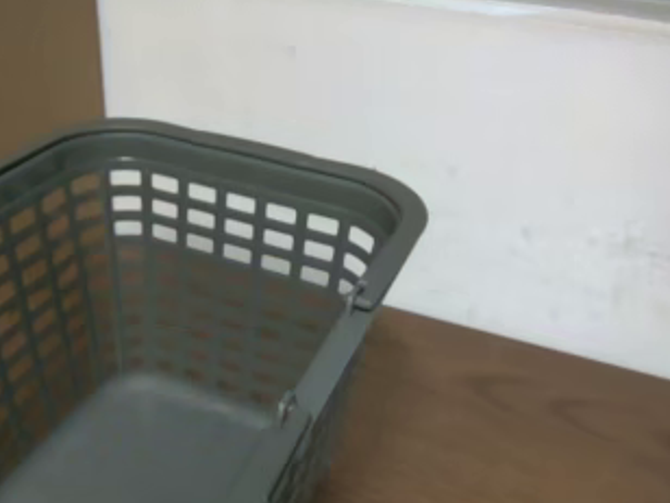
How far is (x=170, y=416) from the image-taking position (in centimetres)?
63.8

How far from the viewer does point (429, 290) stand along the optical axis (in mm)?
857

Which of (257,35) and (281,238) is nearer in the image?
(281,238)

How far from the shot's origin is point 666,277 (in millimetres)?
763

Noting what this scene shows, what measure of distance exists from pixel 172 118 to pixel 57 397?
404 mm

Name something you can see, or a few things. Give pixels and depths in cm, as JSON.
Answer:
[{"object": "plain white wall", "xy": [544, 192], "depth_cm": 76.4}]

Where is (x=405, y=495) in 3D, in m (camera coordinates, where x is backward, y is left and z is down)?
(-0.627, -0.062, 0.218)

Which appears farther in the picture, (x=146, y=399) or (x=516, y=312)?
(x=516, y=312)

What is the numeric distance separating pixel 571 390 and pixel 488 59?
0.36m

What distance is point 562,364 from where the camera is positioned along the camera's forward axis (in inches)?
31.93

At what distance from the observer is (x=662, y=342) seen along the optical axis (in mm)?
793

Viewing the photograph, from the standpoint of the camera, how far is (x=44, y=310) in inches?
21.82

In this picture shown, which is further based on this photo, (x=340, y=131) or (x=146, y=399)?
(x=340, y=131)

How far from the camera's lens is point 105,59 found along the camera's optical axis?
2.819ft

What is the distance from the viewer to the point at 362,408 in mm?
717

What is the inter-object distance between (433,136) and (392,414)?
0.974 ft

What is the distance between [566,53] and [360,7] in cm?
20.6

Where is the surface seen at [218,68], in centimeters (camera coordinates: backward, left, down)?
(-81.9, 13.6, -20.9)
